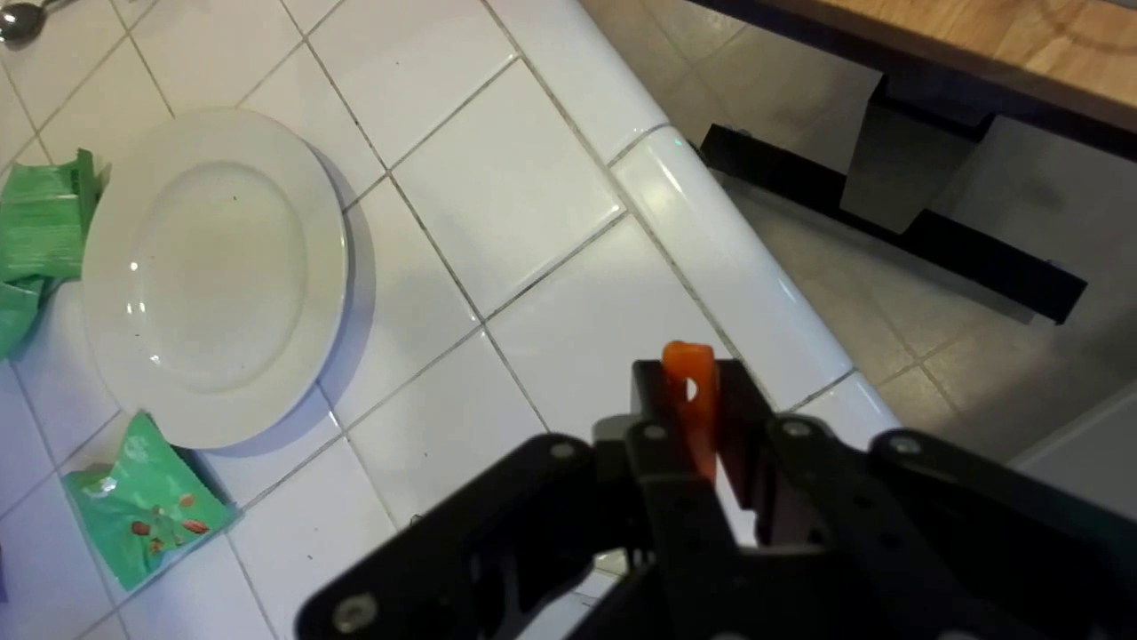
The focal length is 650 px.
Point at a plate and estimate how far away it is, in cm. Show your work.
Position in the image: (215, 260)
Edge pixels: (214, 110), (214, 447)
Apparent span = 447 - 110 = 337 px
True span: about 20.8 cm
Distance = focal length * true span / apparent span = 650 * 20.8 / 337 = 40.1 cm
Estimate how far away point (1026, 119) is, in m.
0.471
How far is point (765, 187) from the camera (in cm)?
117.9
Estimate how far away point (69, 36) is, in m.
0.492
